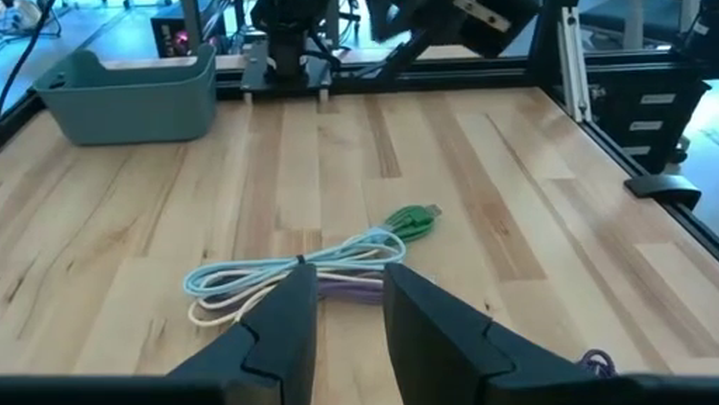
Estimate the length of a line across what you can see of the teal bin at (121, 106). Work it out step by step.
Physical span ≈ 19.9 cm
Opposite edges: (44, 100), (214, 92)
Span in pixels = √((214 - 44)² + (100 - 92)²) = 170 px
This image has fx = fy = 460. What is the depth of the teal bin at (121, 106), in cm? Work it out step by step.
Distance = focal length × physical span / span in pixels = 460 × 19.9 / 170 = 53.8 cm
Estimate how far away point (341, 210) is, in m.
0.450
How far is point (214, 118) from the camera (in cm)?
62.4
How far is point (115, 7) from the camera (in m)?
4.282
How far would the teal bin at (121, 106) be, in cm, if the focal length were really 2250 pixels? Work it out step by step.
Distance = focal length × physical span / span in pixels = 2250 × 19.9 / 170 = 263.4 cm
